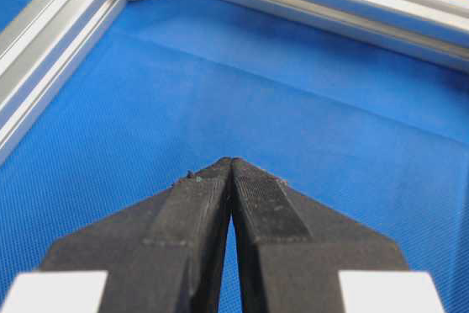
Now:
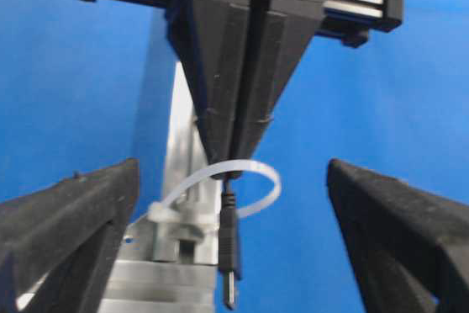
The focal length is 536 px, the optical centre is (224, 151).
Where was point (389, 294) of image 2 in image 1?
on the gripper
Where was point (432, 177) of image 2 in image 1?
out of view
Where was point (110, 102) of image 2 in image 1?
out of view
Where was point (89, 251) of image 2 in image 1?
on the gripper
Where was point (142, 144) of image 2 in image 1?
out of view
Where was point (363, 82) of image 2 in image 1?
out of view
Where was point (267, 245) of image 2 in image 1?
out of view
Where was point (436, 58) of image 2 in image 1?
out of view
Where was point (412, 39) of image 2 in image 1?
out of view
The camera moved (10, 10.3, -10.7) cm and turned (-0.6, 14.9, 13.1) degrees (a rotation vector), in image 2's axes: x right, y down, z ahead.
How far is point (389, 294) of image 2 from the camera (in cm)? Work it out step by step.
In image 1: it moves with the camera, so can't triangulate
Depth by eye: about 11.8 cm
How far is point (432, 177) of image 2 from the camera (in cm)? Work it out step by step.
In image 1: out of view, so can't triangulate
Depth by eye: about 32.5 cm
